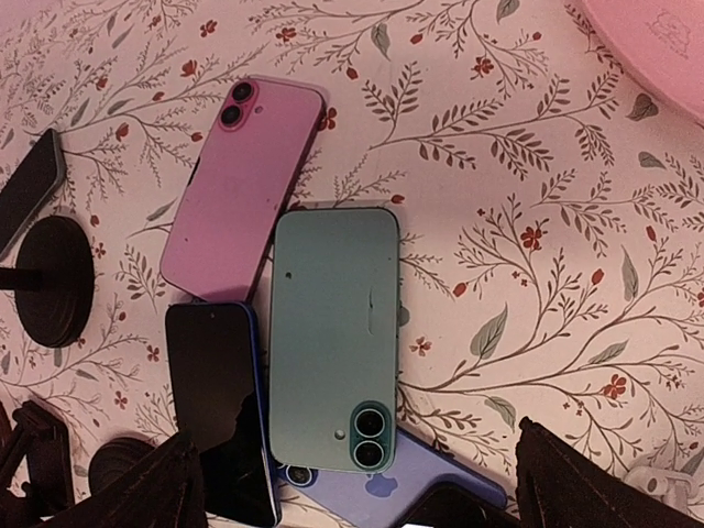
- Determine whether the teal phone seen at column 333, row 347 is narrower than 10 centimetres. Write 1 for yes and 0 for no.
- 1
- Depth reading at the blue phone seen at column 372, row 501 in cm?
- 19.0 centimetres.
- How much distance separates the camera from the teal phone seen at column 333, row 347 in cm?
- 19.5 centimetres.
